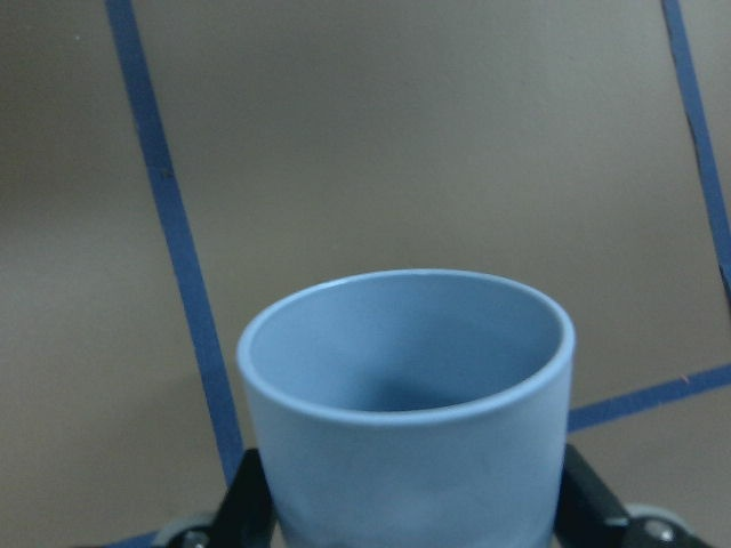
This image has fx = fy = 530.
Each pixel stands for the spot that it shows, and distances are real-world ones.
- the spot at pixel (546, 53)–the spot at pixel (186, 298) distance: 19.1 centimetres
- the spot at pixel (546, 53) camera range: 24.0 centimetres
- the spot at pixel (22, 172) depth (from camera): 20.5 centimetres
- the spot at pixel (311, 46) range from camera: 22.3 centimetres
